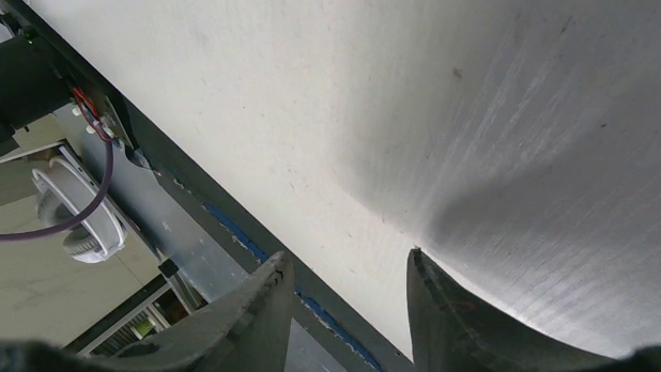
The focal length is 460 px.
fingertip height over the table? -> Roughly 2.4 centimetres
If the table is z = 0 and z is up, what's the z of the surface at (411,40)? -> Roughly 0.0 centimetres
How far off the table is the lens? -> Roughly 7.9 centimetres
